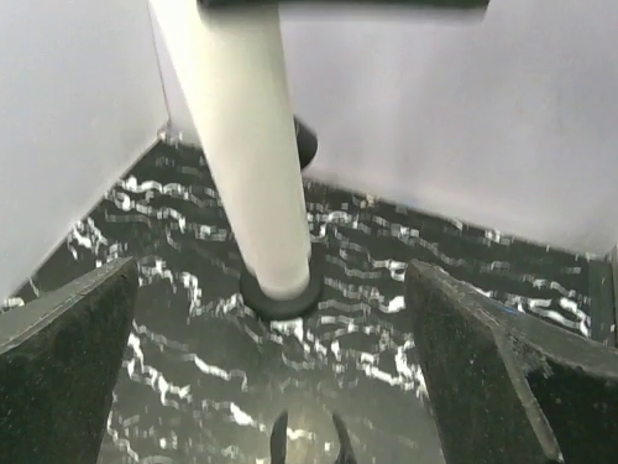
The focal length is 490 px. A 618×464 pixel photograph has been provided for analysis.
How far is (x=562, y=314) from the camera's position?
2.109ft

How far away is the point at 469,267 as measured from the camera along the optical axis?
26.99 inches

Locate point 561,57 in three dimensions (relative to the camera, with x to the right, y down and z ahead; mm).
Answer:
(289, -199, 560)

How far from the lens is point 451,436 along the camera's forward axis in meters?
0.117

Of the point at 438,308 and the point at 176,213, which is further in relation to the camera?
the point at 176,213

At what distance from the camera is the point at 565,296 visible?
0.662 metres

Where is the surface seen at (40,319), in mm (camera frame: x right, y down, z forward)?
(-52, 17, 90)

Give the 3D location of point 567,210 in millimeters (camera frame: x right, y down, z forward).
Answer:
(361, -30, 697)

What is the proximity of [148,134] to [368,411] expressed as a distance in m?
0.570

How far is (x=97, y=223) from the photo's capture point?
2.316 ft

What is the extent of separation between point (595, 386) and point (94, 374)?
0.333 feet

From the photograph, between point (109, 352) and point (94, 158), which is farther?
point (94, 158)

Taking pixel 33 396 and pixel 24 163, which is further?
pixel 24 163

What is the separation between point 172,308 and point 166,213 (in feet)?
0.560

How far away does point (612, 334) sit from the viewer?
63.2cm

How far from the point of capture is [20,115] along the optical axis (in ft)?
1.825

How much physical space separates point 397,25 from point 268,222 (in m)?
0.505

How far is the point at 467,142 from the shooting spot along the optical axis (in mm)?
675

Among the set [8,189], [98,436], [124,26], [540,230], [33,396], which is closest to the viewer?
[33,396]

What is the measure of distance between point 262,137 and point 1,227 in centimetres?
56.8

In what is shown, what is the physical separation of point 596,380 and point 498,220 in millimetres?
715

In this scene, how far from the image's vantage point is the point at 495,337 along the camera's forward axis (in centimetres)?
9.4

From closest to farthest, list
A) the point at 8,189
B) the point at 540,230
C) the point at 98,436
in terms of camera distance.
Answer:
the point at 98,436 → the point at 8,189 → the point at 540,230
